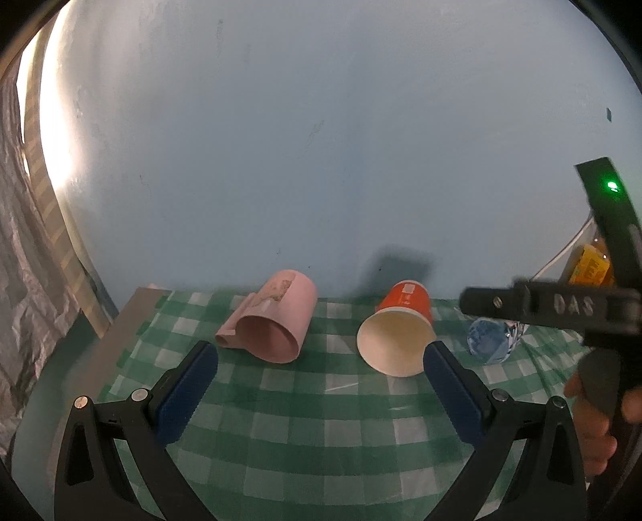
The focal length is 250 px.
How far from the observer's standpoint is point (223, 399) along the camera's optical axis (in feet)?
0.720

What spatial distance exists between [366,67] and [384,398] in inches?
14.41

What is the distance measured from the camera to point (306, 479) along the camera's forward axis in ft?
0.514

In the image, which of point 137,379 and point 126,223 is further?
point 126,223

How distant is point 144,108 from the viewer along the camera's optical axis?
0.210 m

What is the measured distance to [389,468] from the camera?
16.4 cm

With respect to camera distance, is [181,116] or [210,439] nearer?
[210,439]

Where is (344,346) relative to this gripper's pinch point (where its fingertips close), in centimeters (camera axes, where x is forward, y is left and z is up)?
(16.5, -3.2, -6.1)

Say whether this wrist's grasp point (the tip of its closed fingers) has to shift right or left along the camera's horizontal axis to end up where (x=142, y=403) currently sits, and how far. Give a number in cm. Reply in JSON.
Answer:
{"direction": "left", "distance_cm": 5.8}

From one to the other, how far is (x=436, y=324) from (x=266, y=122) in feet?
1.159

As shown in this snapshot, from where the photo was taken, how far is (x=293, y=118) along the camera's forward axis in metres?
0.239

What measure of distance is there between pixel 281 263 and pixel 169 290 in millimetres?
203

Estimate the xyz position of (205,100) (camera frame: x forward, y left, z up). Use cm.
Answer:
(21.8, 13.6, 20.1)

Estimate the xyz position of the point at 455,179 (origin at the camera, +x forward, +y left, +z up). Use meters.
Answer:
(0.273, -0.178, 0.118)

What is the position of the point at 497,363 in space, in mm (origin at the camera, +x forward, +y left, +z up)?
(259, -248, -132)

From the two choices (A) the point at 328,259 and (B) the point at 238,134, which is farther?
(A) the point at 328,259

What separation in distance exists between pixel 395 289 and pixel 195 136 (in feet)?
1.044

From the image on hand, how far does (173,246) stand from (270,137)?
21.6cm

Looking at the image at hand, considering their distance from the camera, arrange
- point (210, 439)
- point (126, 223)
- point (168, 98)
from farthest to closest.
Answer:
point (126, 223) → point (168, 98) → point (210, 439)

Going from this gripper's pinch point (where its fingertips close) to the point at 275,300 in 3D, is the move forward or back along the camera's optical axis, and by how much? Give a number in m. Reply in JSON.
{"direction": "forward", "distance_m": 0.123}

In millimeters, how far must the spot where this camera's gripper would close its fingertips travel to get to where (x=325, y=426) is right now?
141

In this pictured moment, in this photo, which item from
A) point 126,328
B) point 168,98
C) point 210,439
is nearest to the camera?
point 210,439

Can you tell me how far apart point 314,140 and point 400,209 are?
13.9cm

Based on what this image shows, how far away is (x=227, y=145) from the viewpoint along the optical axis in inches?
9.96

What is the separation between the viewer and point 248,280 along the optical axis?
36.2 centimetres

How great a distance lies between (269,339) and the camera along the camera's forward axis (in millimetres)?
266

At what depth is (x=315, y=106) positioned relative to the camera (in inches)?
9.11
